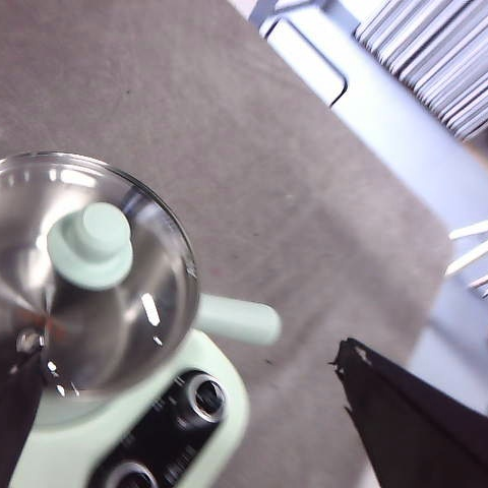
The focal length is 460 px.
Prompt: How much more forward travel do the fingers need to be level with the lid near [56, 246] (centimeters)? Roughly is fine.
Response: around 13 cm

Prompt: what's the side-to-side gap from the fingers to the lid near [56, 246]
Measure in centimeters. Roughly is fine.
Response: left: 8 cm

